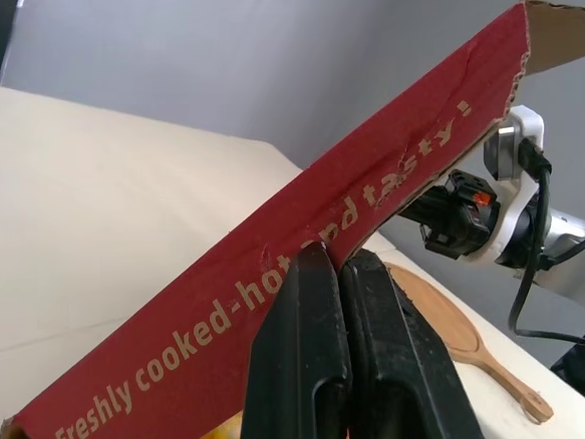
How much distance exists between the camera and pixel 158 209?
1.438 ft

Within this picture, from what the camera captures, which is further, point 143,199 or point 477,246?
point 143,199

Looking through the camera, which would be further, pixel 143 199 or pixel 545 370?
pixel 545 370

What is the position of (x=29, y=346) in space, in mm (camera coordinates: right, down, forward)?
(-157, 76, 236)

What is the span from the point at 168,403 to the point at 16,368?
15.8 cm

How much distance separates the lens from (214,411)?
112 millimetres

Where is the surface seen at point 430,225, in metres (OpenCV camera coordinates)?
(0.101, 0.004, 0.290)

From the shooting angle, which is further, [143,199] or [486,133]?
[143,199]

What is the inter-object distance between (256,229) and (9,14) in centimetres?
68.8

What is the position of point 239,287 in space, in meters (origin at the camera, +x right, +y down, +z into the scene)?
(-0.015, 0.019, 0.112)

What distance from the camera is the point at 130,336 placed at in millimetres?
125

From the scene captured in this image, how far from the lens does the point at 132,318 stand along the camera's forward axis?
125 mm

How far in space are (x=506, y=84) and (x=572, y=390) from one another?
74.2 centimetres

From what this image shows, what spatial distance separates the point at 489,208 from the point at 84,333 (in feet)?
0.939

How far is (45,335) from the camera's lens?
0.810 ft

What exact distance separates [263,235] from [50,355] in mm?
202

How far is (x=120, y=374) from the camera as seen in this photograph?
0.415ft

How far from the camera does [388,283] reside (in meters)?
0.076

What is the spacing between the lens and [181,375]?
118mm

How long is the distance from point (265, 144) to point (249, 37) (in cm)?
22.9

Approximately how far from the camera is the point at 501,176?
26.6 centimetres

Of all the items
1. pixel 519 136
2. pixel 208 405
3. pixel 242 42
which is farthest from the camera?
pixel 242 42

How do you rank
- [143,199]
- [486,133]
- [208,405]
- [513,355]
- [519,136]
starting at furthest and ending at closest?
[513,355] > [143,199] > [519,136] > [208,405] > [486,133]
